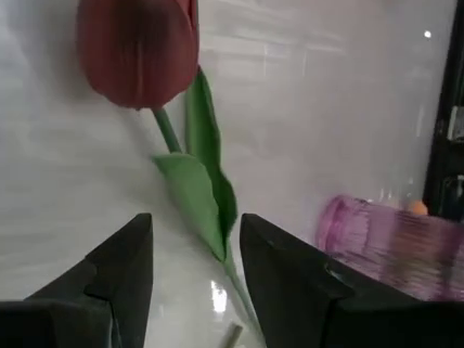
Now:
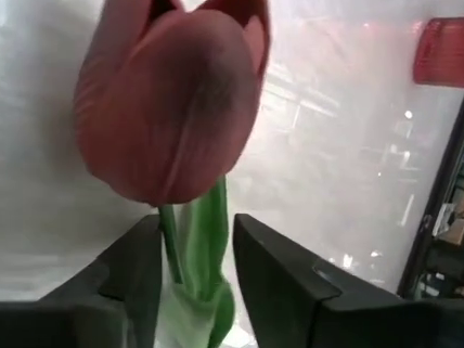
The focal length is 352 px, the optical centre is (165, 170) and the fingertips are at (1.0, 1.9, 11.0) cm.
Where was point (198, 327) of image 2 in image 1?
[205, 205]
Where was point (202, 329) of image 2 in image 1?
[208, 205]
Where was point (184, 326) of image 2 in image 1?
[192, 211]
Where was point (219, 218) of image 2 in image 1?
[211, 122]
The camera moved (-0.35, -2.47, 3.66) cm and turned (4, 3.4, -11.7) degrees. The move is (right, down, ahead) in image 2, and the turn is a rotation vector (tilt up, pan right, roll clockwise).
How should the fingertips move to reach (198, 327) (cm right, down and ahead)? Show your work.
In image 1: (205, 205)
Lens distortion: small
Corrected for the turn = (205, 205) rotated by (-4, -3.4, 11.7) degrees = (174, 235)
Parallax in y = 235 − 327 = -92 px
Pixels from centre = 235 − 170 = 65 px
Depth = (focal length × move down − pixels from centre × move ahead) / parallax = (352 × (-2.47) − 65 × 3.66) / (-92) = (-869.44 − 237.9) / (-92) = -1107.34 / (-92) = 12.0 cm
Right of the camera = (x − centre x) × depth / focal length = (198 − 165) × 12.0 / 352 = 1.1 cm
Down from the camera = (y − centre y) × depth / focal length = (327 − 170) × 12.0 / 352 = 5.4 cm
Offset = (right, down, depth) − fingertips = (1.1, 5.4, 12.0) − (1.0, 1.9, 11.0) = (0.1, 3.5, 1.0) cm
Between the fingers? no
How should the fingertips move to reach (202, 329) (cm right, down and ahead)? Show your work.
In image 1: (208, 205)
Lens distortion: small
Corrected for the turn = (208, 205) rotated by (-4, -3.4, 11.7) degrees = (177, 236)
Parallax in y = 236 − 329 = -93 px
Pixels from centre = 236 − 170 = 66 px
Depth = (focal length × move down − pixels from centre × move ahead) / parallax = (352 × (-2.47) − 66 × 3.66) / (-93) = (-869.44 − 241.56) / (-93) = -1111 / (-93) = 11.9 cm
Right of the camera = (x − centre x) × depth / focal length = (202 − 165) × 11.9 / 352 = 1.3 cm
Down from the camera = (y − centre y) × depth / focal length = (329 − 170) × 11.9 / 352 = 5.4 cm
Offset = (right, down, depth) − fingertips = (1.3, 5.4, 11.9) − (1.0, 1.9, 11.0) = (0.3, 3.5, 0.9) cm
Between the fingers? no
